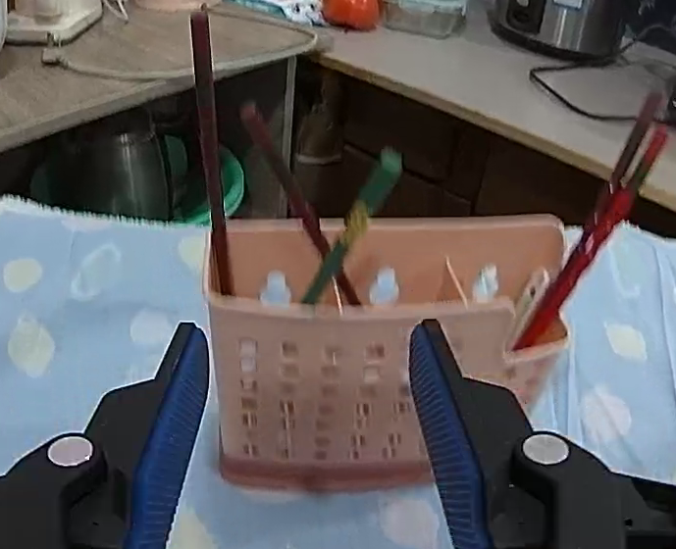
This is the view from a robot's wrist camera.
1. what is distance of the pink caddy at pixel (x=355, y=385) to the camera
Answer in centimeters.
28.8
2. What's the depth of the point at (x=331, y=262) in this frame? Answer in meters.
0.233
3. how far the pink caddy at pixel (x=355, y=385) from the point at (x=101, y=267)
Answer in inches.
10.1
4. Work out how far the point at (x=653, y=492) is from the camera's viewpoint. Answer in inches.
3.1
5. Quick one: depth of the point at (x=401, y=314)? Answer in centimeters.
25.6
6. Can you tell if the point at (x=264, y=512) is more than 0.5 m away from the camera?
No
